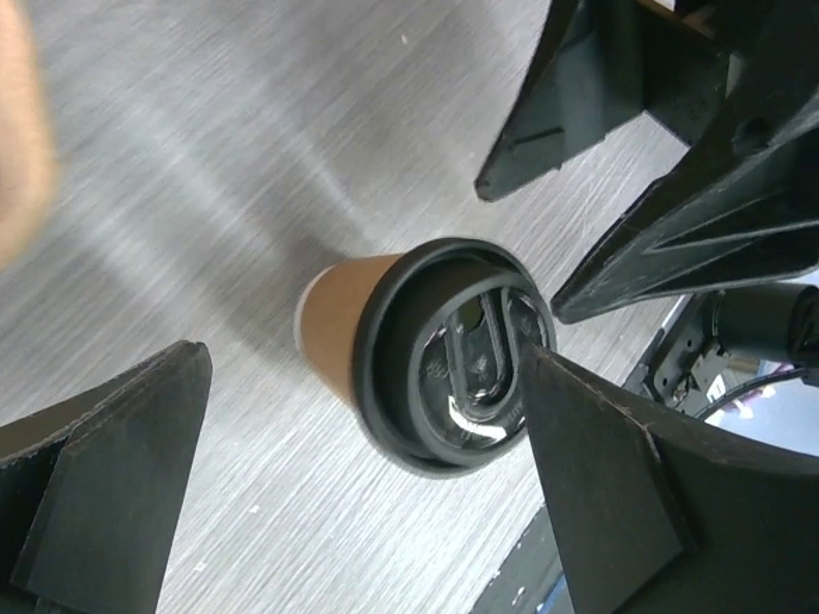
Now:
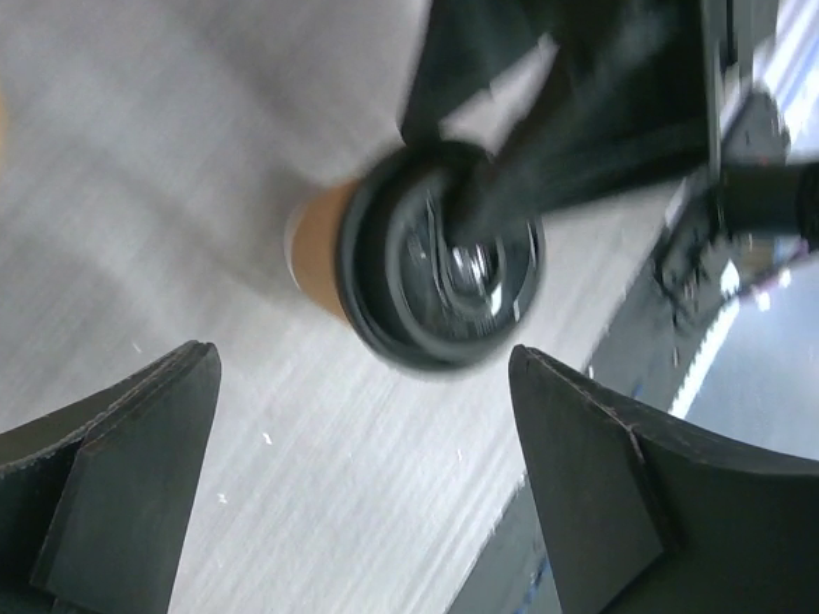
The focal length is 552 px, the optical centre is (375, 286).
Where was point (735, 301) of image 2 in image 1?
[720, 408]
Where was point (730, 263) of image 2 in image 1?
[718, 374]
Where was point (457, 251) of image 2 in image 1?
[480, 356]
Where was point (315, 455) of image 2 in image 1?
[298, 528]
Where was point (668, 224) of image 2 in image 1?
[663, 333]
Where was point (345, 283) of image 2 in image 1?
[366, 381]
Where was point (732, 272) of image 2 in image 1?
[719, 381]
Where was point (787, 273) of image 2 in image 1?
[770, 386]
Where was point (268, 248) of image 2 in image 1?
[282, 316]
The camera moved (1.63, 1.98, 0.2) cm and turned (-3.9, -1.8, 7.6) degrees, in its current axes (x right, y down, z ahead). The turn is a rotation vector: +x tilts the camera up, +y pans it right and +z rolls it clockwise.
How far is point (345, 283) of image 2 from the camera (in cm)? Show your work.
Same point in image 1: (366, 381)
Lens distortion: small
With the camera's turn undone = (366, 381) rotated by (3.9, 1.8, -7.6) degrees = (393, 342)
Disparity in y = 342 - 283 = 59 px
Pixels from centre = 342 - 286 = 56 px
Depth = (focal length * move down - pixels from centre * move ahead) / disparity = (552 * 1.98 - 56 * 0.2) / 59 = (1092.96 - 11.2) / 59 = 1081.76 / 59 = 18.3 cm
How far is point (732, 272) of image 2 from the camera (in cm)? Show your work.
Same point in image 1: (719, 381)
Lens distortion: small
With the camera's turn undone = (719, 381) rotated by (3.9, 1.8, -7.6) degrees = (748, 296)
Disparity in y = 296 - 272 = 24 px
Pixels from centre = 296 - 286 = 10 px
Depth = (focal length * move down - pixels from centre * move ahead) / disparity = (552 * 1.98 - 10 * 0.2) / 24 = (1092.96 - 2) / 24 = 1090.96 / 24 = 45.5 cm
